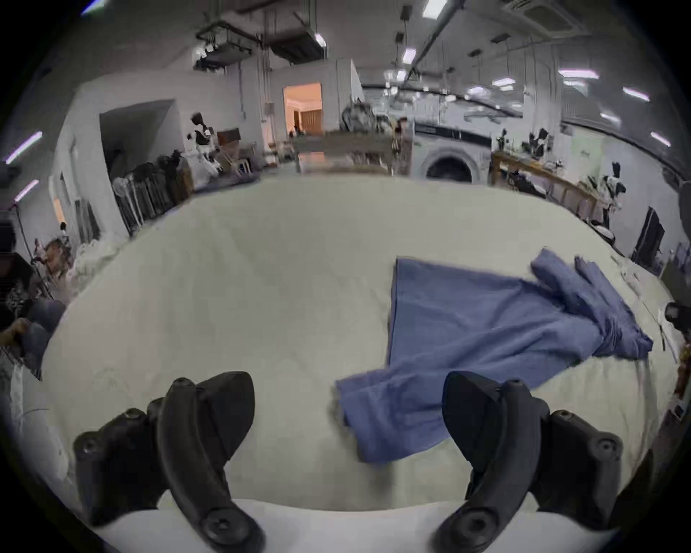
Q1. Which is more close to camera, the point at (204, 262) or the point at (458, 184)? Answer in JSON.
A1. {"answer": "point at (204, 262)"}

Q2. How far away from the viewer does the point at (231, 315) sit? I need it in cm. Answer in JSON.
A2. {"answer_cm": 23.5}

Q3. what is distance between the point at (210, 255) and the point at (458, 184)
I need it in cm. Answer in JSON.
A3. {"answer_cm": 93.9}

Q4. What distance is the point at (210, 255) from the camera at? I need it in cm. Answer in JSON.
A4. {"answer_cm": 33.9}

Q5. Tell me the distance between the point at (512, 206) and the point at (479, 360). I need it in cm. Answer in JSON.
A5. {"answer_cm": 71.8}

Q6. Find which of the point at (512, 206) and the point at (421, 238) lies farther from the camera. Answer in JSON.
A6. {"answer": "point at (512, 206)"}

